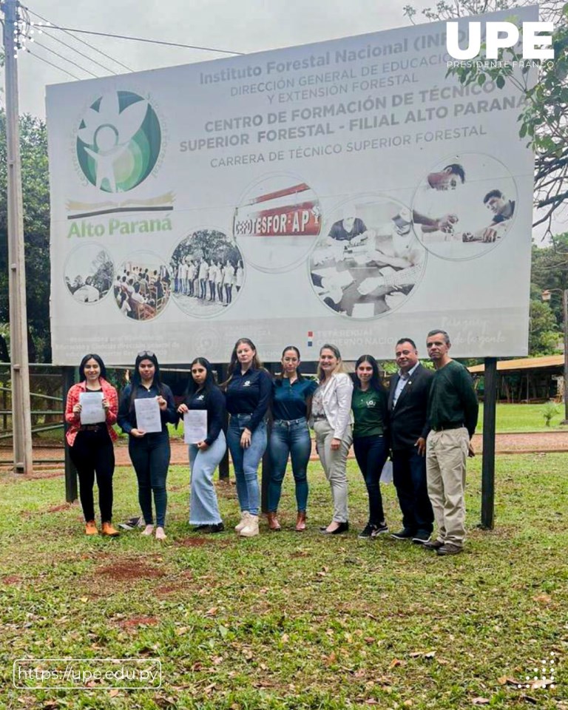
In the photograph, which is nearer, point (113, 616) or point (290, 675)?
point (290, 675)

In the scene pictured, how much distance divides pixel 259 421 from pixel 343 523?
1245mm

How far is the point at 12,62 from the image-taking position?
37.3 ft

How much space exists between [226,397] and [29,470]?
6589mm

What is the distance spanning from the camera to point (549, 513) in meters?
7.12

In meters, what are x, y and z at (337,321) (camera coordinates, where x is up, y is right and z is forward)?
(0.35, 0.55, 6.99)

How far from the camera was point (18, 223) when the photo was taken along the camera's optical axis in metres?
11.1

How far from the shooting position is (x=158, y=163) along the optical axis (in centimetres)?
775

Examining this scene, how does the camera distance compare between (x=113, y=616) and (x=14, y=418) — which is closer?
(x=113, y=616)

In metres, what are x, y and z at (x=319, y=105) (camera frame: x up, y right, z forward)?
(2.59, 0.37, 7.02)

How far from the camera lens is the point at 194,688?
3414 mm

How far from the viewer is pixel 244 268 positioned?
24.2 ft

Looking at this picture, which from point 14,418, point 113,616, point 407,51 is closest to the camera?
point 113,616

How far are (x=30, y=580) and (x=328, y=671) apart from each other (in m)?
2.74

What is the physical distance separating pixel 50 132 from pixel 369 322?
468 cm

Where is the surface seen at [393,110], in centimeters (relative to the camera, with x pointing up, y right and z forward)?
(244, 110, 675)

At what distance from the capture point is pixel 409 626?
407cm

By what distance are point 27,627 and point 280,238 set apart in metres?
4.48

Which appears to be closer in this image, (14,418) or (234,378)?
(234,378)

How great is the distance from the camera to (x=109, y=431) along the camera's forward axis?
655cm

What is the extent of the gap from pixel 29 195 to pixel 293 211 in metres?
12.3

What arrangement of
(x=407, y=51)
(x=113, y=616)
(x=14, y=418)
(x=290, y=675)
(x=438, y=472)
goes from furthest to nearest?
(x=14, y=418)
(x=407, y=51)
(x=438, y=472)
(x=113, y=616)
(x=290, y=675)

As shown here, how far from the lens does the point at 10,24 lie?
36.9ft
